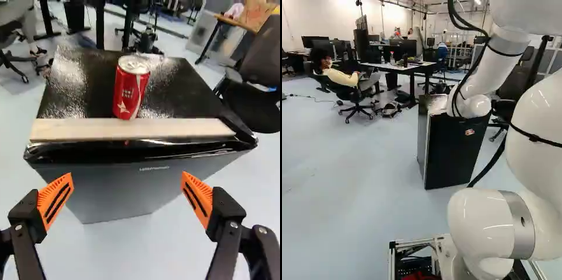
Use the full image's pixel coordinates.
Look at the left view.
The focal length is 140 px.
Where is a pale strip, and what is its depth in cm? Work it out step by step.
Position in the image: (185, 129)
Opposite edges: (32, 130), (225, 124)
Apparent span = √((225 − 32)² + (130 − 124)²) = 193 px
Real span ≈ 42.0 cm
Distance = focal length × real span / apparent span = 140 × 42.0 / 193 = 30.5 cm
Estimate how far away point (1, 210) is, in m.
0.820
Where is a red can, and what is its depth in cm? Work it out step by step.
Position in the image: (130, 94)
Opposite edges: (114, 85), (145, 89)
Apparent span = √((145 − 114)² + (89 − 85)²) = 31 px
Real span ≈ 5.6 cm
Distance = focal length × real span / apparent span = 140 × 5.6 / 31 = 25.3 cm
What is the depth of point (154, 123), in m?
0.306
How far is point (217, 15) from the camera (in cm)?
209.3
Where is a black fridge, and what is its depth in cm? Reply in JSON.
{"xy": [116, 184], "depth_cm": 35.7}
